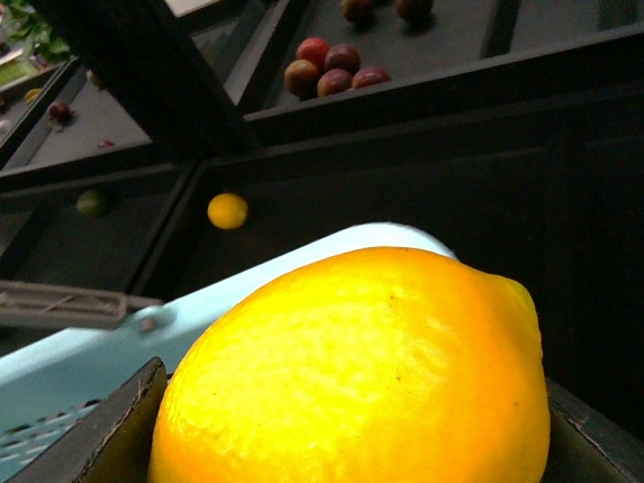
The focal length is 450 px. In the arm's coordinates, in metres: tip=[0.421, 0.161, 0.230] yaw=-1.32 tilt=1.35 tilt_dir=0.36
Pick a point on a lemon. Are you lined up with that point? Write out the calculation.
Lemon: at (343, 416)
Spot straight below the gripper: (334, 375)
Error right in the image ≈ 0.009 m
Error up in the image ≈ -0.024 m
Image right, in the arm's axes = (cos(yaw), sin(yaw)) = (cos(-1.32), sin(-1.32)) = (0.248, -0.969)
Image up, in the arm's axes = (-sin(yaw), cos(yaw)) = (0.969, 0.248)
Move = error right × image right + error up × image up = 0.009 × (0.248, -0.969) + (-0.024) × (0.969, 0.248) = (-0.021, -0.015) m
New position = tip + move = (0.421, 0.161) + (-0.021, -0.015) = (0.400, 0.146) m
Length of the move = √((-0.021)² + (-0.015)²) = 0.026 m
Lined up (within 0.02 m)? 0.026 ≥ 0.02, so no
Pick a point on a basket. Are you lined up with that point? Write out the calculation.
Basket: at (73, 360)
Spot straight below the gripper: (334, 375)
Error right in the image ≈ -0.131 m
Error up in the image ≈ 0.058 m
Image right, in the arm's axes = (cos(yaw), sin(yaw)) = (cos(-1.32), sin(-1.32)) = (0.248, -0.969)
Image up, in the arm's axes = (-sin(yaw), cos(yaw)) = (0.969, 0.248)
Move = error right × image right + error up × image up = -0.131 × (0.248, -0.969) + 0.058 × (0.969, 0.248) = (0.024, 0.141) m
New position = tip + move = (0.421, 0.161) + (0.024, 0.141) = (0.445, 0.302) m
Length of the move = √(0.024² + 0.141²) = 0.143 m
Lined up (within 0.02 m)? 0.143 ≥ 0.02, so no
